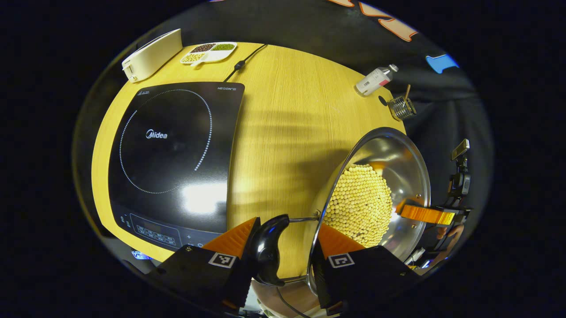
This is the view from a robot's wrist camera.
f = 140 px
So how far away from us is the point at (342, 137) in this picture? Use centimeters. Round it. 31cm
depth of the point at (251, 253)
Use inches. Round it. 3in
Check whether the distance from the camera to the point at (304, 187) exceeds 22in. no
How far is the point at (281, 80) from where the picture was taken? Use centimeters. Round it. 30cm
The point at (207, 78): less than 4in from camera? no
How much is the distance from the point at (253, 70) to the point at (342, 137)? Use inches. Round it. 12in
